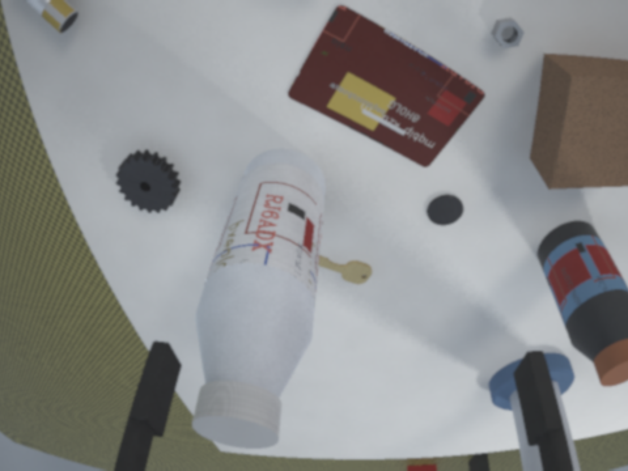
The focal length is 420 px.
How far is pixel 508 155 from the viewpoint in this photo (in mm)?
209

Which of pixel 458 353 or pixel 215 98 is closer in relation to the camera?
pixel 215 98

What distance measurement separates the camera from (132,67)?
19.2 centimetres

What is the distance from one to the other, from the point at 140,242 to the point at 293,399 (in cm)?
24.0

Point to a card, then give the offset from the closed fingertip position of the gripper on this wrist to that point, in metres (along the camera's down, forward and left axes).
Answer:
(383, 88), offset (-0.107, 0.082, -0.024)

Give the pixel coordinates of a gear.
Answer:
(148, 181)

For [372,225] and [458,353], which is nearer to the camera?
[372,225]

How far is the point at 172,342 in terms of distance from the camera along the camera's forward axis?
0.359 meters

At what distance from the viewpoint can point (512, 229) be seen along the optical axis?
0.800 feet

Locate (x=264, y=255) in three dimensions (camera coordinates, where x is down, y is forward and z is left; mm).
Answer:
(8, 159, 19)

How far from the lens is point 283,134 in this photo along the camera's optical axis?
214mm

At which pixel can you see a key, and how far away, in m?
[348, 270], 0.274 m

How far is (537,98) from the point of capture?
7.27 inches

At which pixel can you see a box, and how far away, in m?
[599, 121], 0.155 m

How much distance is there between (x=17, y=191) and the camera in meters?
1.262

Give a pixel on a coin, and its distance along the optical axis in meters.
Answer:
(445,209), 0.236 meters

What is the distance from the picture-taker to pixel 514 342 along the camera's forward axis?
0.327 meters

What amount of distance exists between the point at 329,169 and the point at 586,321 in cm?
16.8

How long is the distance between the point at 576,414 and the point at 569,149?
45.5 centimetres

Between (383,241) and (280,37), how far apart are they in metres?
0.139

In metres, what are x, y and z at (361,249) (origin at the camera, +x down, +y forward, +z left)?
(0.009, 0.265, -0.031)

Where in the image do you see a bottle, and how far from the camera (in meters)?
(259, 300), 0.144 meters
